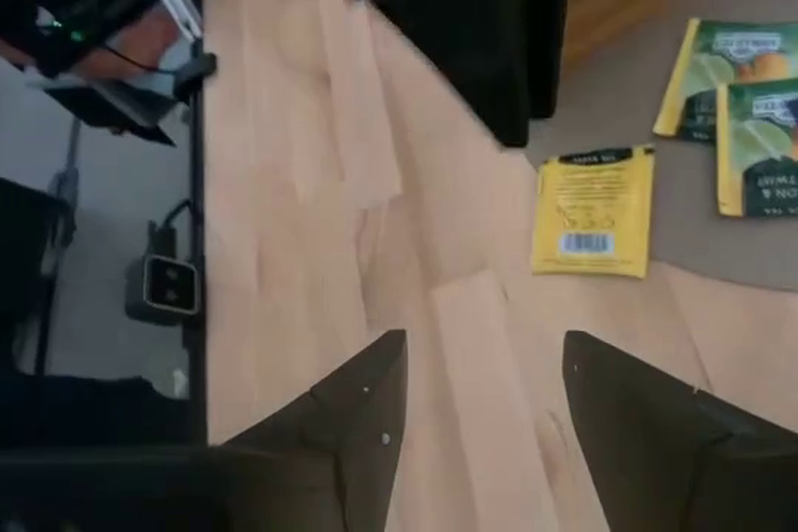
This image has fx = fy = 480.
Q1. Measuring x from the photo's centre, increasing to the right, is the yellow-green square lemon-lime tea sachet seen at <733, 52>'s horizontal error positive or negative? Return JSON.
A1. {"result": "positive"}

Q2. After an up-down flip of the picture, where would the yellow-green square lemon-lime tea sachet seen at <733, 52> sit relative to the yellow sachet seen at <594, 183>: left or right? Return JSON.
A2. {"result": "right"}

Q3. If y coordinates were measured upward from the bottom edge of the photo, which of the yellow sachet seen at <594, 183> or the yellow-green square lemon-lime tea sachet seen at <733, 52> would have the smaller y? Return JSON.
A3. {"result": "the yellow sachet"}

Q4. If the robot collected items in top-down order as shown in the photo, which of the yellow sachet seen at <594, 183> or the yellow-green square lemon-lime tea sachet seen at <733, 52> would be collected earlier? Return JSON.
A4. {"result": "the yellow-green square lemon-lime tea sachet"}

